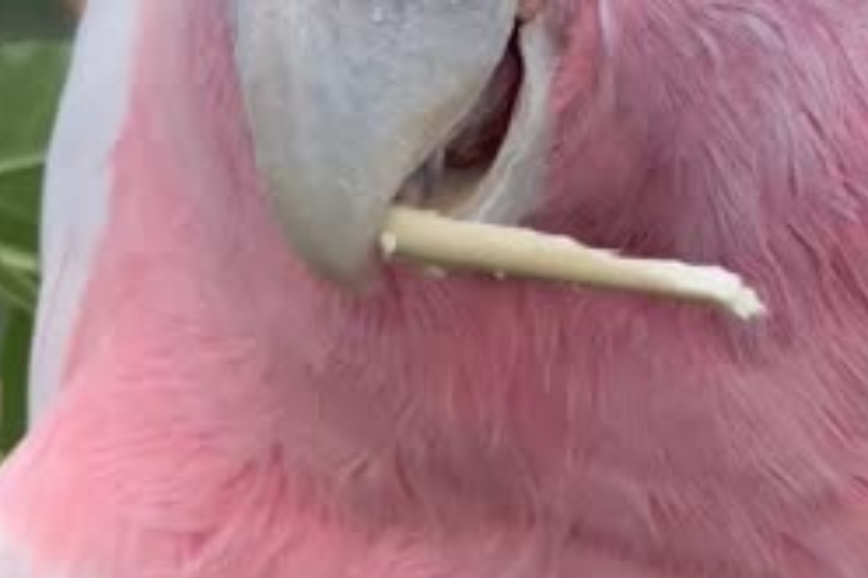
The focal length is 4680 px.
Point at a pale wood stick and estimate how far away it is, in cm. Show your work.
Pixel: (558, 260)
Edges: (383, 229), (764, 306)
Size in pixels = √((764 − 383)² + (306 − 229)²) = 389 px
Physical size ≈ 3.7 cm
Distance = focal length × physical size ÷ size in pixels = 4680 × 3.7 ÷ 389 = 44.5 cm
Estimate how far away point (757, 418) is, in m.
0.479
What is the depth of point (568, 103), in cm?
45.2
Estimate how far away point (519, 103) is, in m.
0.451
